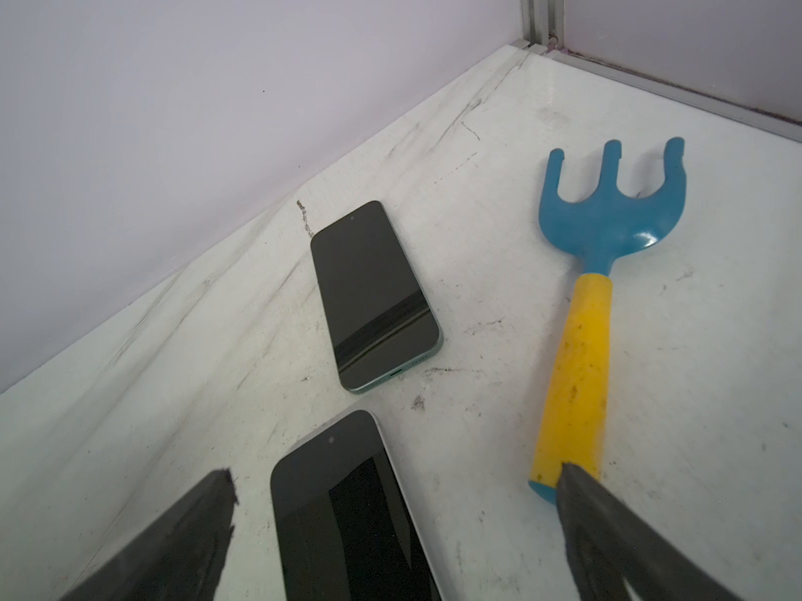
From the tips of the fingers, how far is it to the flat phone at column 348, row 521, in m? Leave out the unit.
0.09

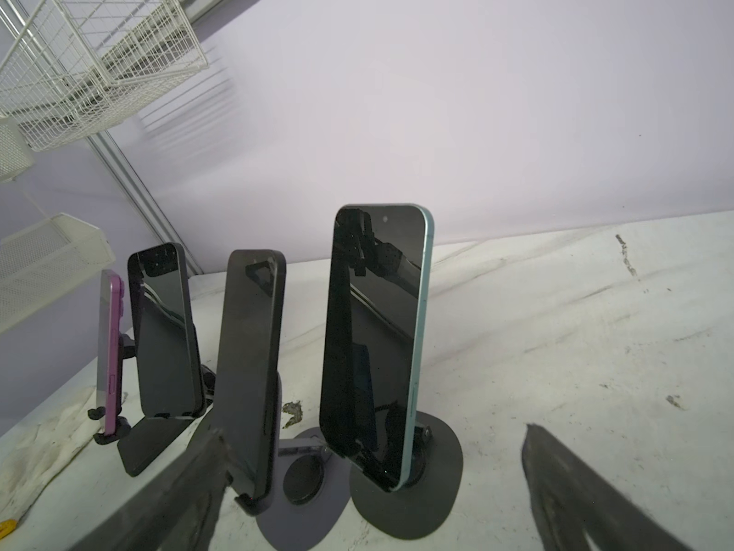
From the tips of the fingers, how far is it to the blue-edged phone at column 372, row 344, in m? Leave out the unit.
0.08

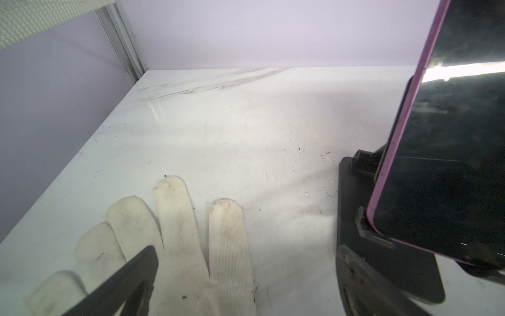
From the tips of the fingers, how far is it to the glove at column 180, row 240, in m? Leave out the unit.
0.09

